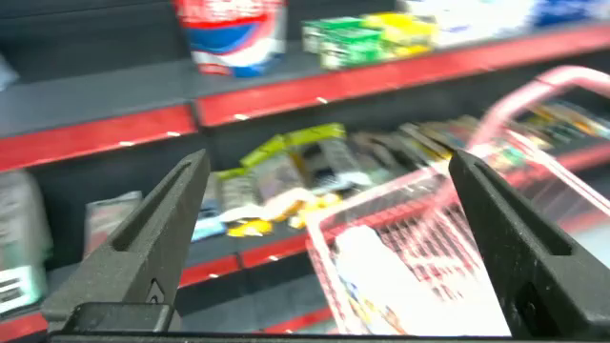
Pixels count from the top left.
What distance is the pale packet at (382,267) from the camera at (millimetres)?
487

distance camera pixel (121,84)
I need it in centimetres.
48.1

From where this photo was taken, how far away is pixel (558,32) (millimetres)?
574

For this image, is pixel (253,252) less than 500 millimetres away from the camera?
no

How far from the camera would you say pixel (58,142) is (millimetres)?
415

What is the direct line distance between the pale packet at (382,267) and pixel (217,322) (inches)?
29.3

